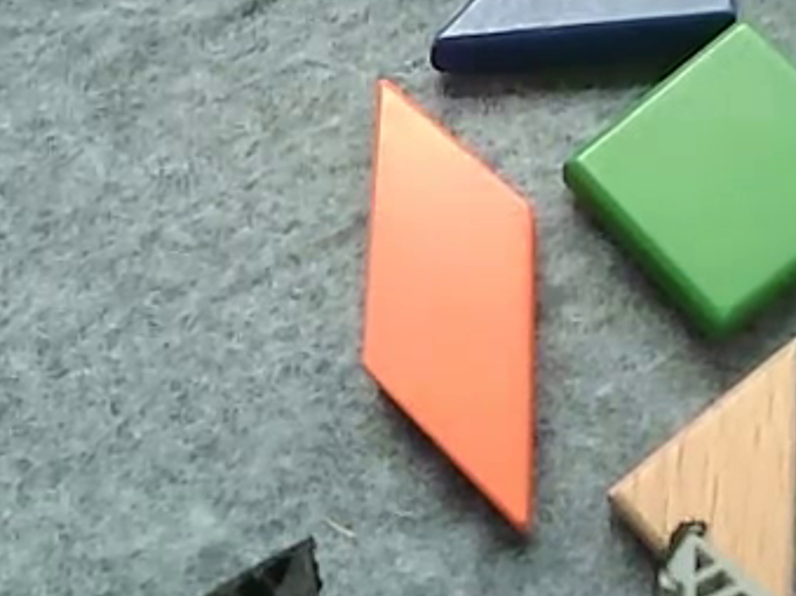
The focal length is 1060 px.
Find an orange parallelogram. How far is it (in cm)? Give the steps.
Location: (452, 287)
Edge pixels: (365, 307), (536, 307)
Size in the image = 536 - 365 = 171 px
Physical size ≈ 2.6 cm
Distance = focal length × physical size / size in the image = 1060 × 2.6 / 171 = 16.1 cm
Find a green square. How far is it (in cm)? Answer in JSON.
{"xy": [738, 172], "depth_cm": 15.5}
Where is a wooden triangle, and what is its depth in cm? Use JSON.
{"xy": [731, 484], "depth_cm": 14.6}
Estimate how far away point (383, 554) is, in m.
0.162
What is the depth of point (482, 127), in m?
0.175
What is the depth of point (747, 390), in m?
0.148
